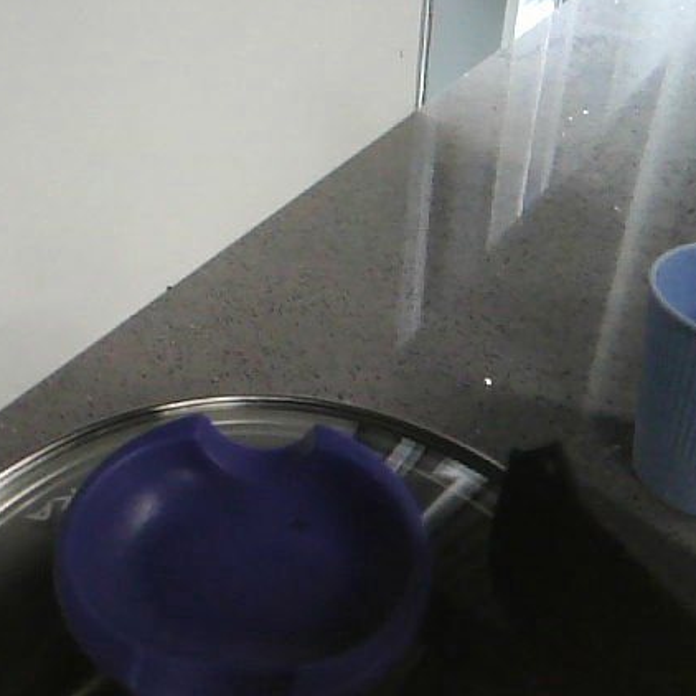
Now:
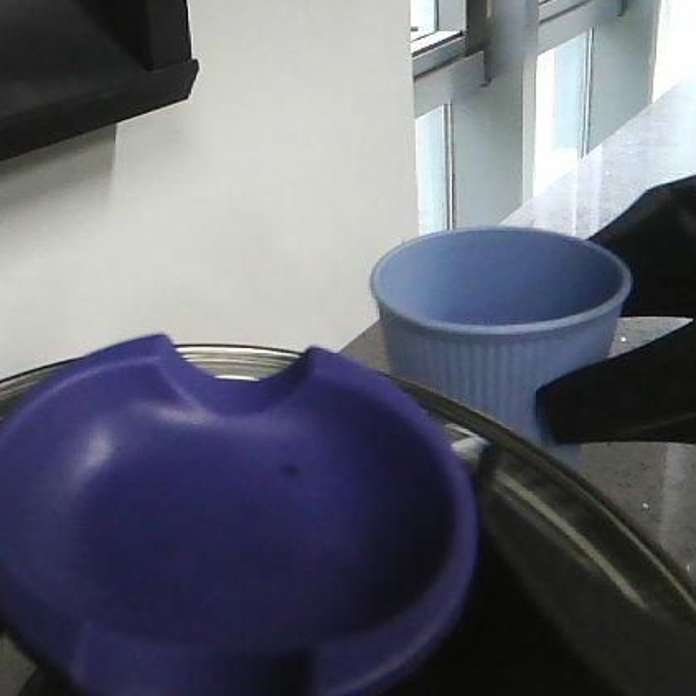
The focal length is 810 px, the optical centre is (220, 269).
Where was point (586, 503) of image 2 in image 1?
moved
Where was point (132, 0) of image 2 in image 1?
out of view
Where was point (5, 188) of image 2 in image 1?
out of view
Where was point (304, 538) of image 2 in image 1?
moved
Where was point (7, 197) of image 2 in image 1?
out of view
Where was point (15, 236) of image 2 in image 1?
out of view
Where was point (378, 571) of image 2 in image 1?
on the gripper
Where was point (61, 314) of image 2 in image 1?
out of view
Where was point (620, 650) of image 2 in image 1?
on the gripper
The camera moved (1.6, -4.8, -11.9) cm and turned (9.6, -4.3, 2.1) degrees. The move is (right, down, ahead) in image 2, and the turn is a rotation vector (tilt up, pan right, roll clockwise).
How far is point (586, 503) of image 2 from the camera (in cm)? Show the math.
Same point in image 1: it moved, so can't triangulate
Depth ≈ 16.0 cm
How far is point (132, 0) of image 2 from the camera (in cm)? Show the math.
Same point in image 1: out of view, so can't triangulate
Depth ≈ 43.4 cm
